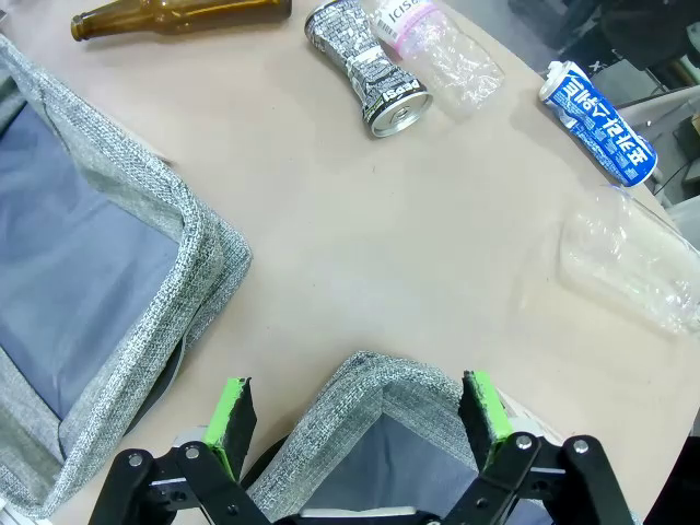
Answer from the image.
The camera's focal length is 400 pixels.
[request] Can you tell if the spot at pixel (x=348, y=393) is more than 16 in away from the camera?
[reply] no
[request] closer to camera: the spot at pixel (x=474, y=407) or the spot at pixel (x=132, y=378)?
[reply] the spot at pixel (x=474, y=407)
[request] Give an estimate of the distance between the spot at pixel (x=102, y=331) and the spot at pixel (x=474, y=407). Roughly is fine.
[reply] 9 in
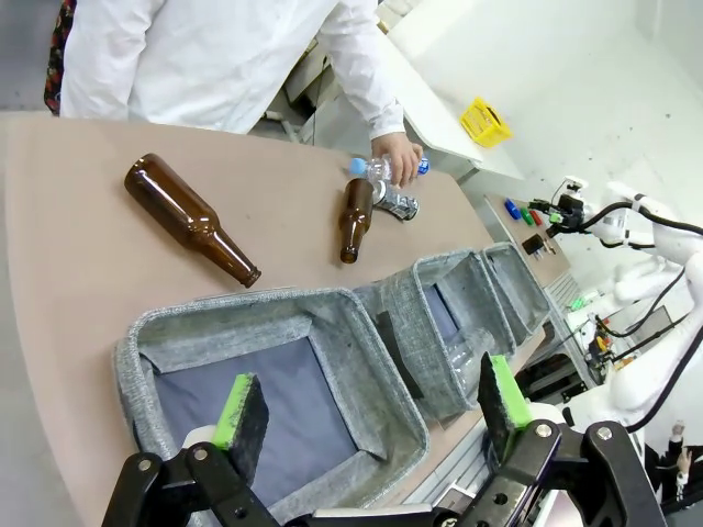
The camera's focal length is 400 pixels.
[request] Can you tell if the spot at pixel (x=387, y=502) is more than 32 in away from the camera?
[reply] no
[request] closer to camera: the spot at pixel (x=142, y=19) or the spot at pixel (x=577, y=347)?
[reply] the spot at pixel (x=142, y=19)
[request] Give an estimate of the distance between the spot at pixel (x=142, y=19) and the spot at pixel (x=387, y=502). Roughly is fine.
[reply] 26 in
